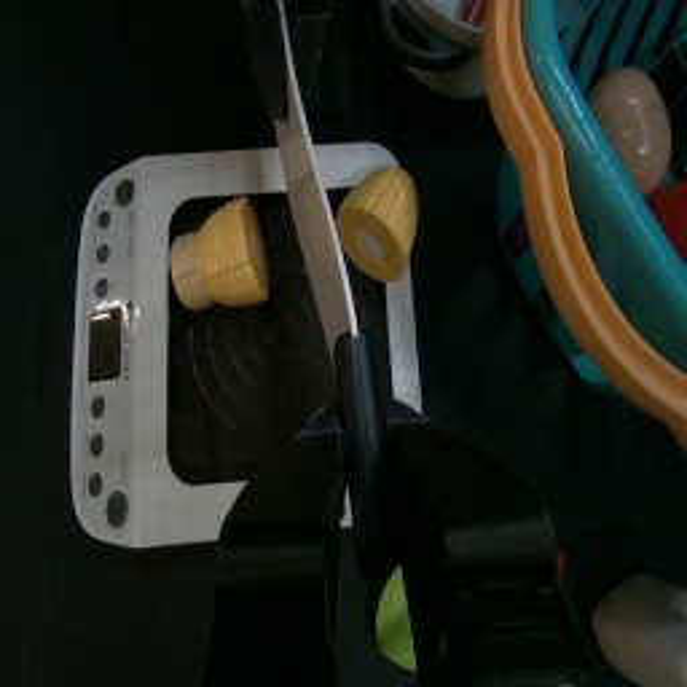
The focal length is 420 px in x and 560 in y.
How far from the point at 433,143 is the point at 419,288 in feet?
0.249

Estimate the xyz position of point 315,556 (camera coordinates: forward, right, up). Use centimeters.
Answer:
(7.0, -0.5, -2.7)

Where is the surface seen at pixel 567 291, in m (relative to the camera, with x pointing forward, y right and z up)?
(0.133, 0.070, 0.012)

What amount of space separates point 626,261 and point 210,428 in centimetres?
18.6

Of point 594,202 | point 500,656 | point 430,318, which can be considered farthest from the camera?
point 430,318

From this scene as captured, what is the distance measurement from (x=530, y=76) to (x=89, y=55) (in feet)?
0.914

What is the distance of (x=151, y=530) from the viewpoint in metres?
0.204

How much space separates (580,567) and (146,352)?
0.824 feet

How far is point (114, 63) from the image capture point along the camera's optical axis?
27.5 cm

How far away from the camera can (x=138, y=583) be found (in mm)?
218

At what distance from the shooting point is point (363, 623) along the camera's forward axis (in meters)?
0.221

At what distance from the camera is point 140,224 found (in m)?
0.229

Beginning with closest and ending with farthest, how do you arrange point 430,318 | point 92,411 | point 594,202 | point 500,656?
point 500,656, point 594,202, point 92,411, point 430,318

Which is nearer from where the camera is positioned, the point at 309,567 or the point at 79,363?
the point at 309,567

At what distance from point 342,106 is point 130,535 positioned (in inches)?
8.82

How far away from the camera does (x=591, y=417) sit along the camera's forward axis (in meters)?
0.247

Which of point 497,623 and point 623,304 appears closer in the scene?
point 497,623

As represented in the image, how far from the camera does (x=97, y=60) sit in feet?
0.903

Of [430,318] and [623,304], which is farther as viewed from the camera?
[430,318]

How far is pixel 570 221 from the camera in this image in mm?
132

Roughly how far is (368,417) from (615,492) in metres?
0.205

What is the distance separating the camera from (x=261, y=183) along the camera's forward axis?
0.768ft

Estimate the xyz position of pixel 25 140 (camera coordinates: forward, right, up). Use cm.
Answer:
(26.2, -20.1, 9.5)
